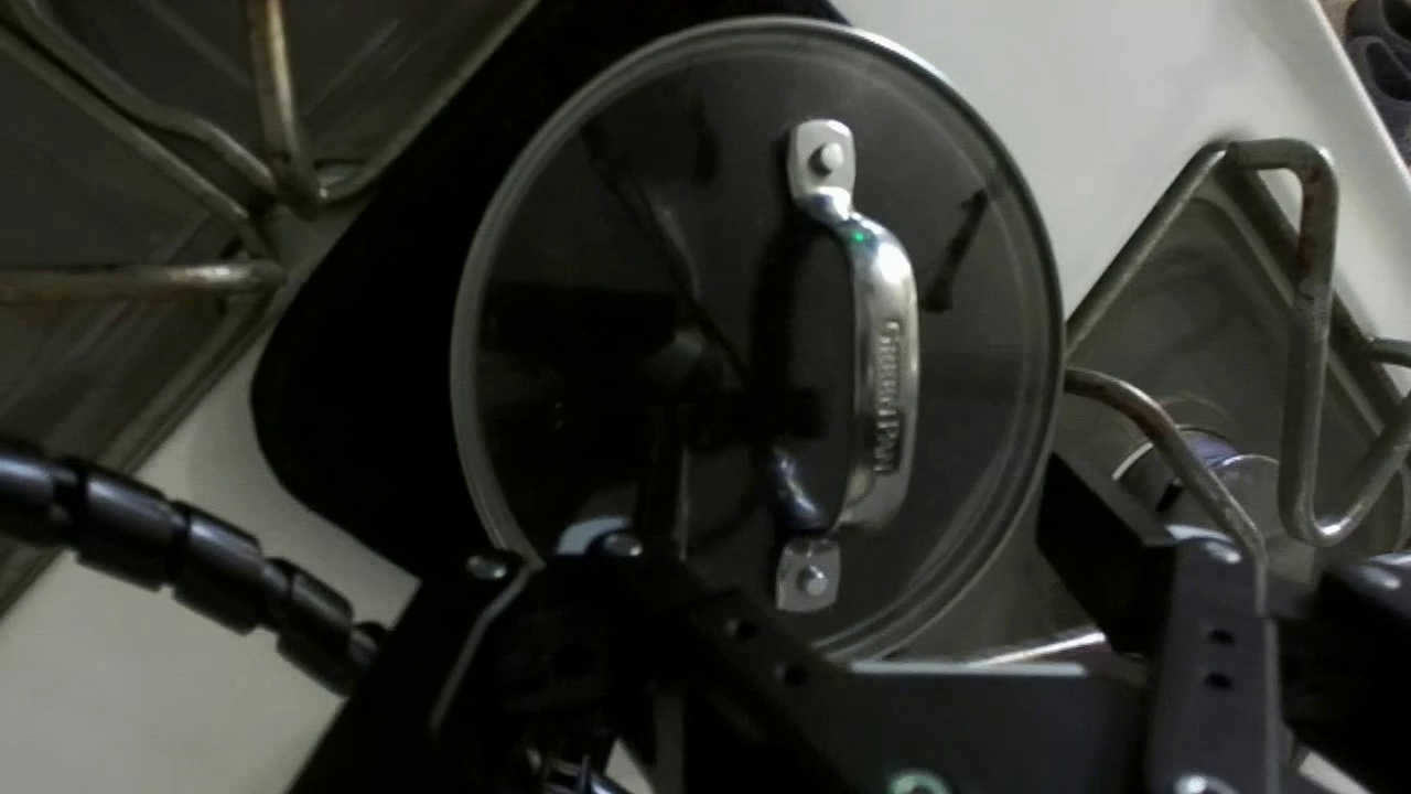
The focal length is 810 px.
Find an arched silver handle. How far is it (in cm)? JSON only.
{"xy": [820, 141], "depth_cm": 18.5}
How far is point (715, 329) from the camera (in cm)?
18.4
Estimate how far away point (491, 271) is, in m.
0.170
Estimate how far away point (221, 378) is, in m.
0.175
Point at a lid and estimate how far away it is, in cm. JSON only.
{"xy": [684, 404], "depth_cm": 18.5}
